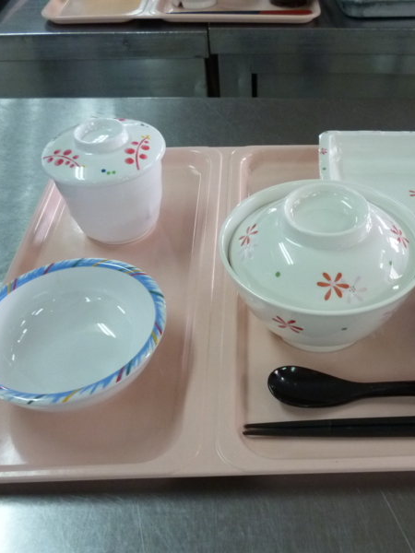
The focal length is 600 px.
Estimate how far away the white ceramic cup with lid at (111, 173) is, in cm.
46.4
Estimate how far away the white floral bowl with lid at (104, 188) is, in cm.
46.4
